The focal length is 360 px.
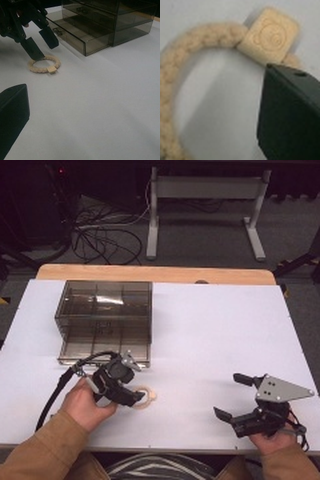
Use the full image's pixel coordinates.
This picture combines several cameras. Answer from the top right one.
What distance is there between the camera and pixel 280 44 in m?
0.127

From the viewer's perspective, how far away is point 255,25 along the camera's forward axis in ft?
0.414

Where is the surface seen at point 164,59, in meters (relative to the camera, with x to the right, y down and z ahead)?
(-0.025, -0.007, 0.118)

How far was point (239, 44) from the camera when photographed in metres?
0.126

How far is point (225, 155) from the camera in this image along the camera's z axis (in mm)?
120

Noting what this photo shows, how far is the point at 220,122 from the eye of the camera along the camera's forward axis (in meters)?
0.123

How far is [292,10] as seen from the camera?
13.9 cm

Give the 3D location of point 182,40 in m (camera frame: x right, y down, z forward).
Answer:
(-0.019, -0.013, 0.121)

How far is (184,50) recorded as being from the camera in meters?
0.120

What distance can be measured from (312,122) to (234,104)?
51 millimetres

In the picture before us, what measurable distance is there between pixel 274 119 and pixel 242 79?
0.038 meters

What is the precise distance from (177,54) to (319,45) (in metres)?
0.051

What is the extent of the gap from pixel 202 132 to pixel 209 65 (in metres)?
0.023

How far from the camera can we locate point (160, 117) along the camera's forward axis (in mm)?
112

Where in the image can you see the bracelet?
(165, 127)
